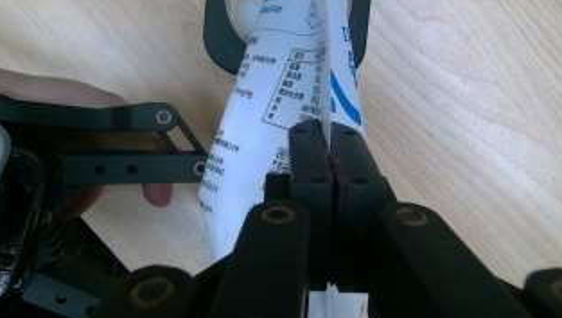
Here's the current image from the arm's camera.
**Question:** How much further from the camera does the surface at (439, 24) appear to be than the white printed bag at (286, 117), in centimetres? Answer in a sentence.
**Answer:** Subtracting the depth of the white printed bag at (286, 117) from that of the surface at (439, 24) gives 12.8 centimetres.

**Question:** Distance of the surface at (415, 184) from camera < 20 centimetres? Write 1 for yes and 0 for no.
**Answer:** 0

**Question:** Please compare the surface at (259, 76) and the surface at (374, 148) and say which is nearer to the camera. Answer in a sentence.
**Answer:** Weighing the surface at (259, 76) against the surface at (374, 148) for camera distance, the nearer is the surface at (259, 76).

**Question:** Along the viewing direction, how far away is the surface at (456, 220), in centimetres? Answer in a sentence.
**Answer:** The distance between the lens and the surface at (456, 220) is 26.2 centimetres.

